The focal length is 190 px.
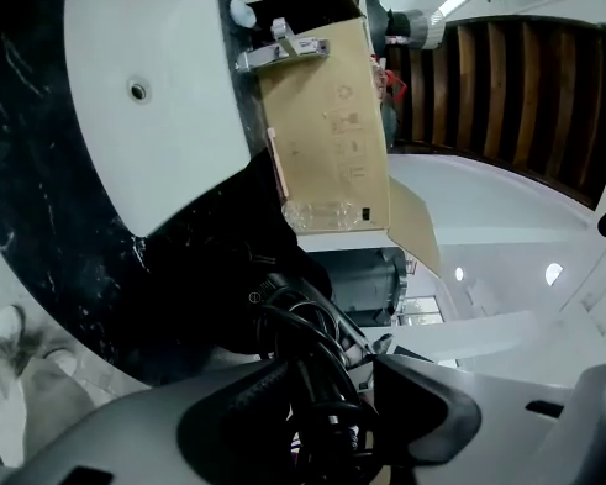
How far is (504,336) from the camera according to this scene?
2.610 ft

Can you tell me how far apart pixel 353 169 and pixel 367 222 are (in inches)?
5.80

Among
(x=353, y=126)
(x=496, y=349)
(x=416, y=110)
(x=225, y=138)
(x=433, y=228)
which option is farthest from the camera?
(x=416, y=110)

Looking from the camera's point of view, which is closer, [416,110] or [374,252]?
[374,252]

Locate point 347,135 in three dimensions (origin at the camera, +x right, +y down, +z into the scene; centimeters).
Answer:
(9.3, -24.6, 39.1)

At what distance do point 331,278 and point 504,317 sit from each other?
1499mm

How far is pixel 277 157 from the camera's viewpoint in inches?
18.58

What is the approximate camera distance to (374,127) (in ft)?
1.189

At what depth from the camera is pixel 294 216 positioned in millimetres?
506

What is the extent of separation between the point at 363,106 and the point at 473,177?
1.563m

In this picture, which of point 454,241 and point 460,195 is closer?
point 454,241

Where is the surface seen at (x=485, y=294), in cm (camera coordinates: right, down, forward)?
(421.4, 112.5, 298.3)

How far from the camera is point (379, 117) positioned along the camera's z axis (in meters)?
0.350

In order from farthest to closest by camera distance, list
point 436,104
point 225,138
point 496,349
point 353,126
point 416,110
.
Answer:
point 416,110
point 436,104
point 496,349
point 353,126
point 225,138

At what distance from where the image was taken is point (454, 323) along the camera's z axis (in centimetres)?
103.8

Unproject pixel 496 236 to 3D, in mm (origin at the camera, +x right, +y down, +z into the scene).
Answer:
(928, -60, 621)

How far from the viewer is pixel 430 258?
528 millimetres

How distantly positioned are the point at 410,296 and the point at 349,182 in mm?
6586

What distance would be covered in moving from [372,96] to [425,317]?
6.574m

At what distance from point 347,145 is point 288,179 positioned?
0.179m

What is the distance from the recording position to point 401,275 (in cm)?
91.7

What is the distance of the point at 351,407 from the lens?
3.04 inches

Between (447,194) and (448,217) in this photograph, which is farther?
(447,194)
